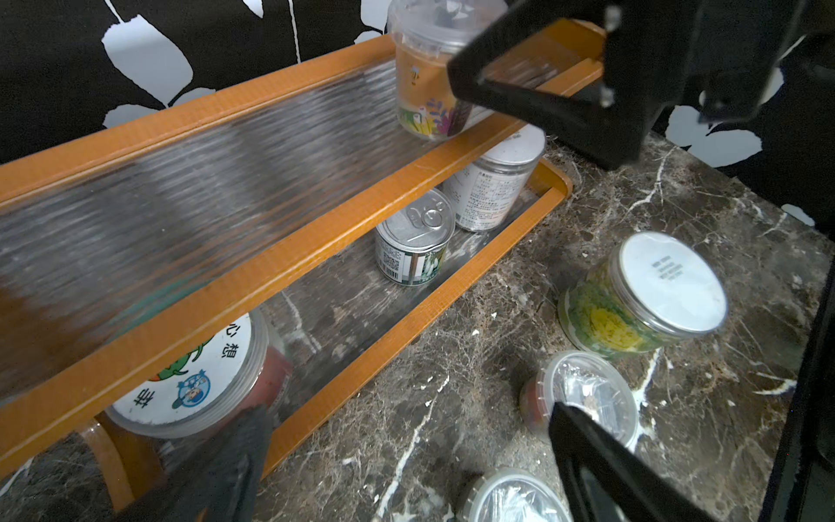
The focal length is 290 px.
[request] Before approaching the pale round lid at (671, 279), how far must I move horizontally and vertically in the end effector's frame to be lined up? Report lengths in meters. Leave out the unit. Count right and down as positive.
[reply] +0.209, +0.036
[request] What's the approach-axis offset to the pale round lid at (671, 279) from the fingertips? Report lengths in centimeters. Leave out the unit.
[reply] 13.7
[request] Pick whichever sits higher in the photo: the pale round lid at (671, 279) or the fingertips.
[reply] the pale round lid at (671, 279)
